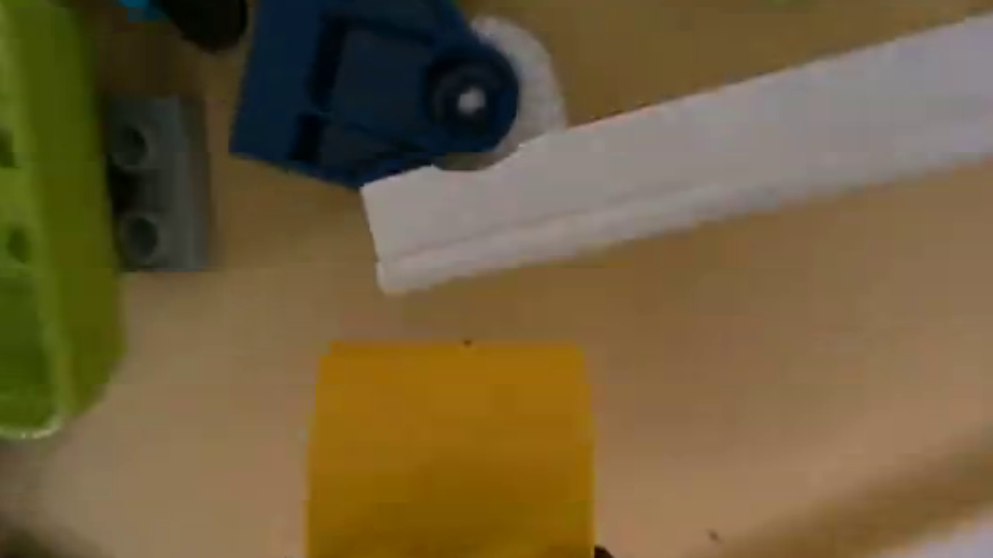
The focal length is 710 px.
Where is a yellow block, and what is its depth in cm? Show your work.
Pixel: (450, 515)
Opposite edges: (308, 552), (591, 552)
Apparent span = 591 − 308 = 283 px
Physical span ≈ 3.2 cm
Depth = focal length × physical span / apparent span = 710 × 3.2 / 283 = 8.0 cm
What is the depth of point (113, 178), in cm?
12.7
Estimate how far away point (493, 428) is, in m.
0.080
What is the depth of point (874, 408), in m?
0.130
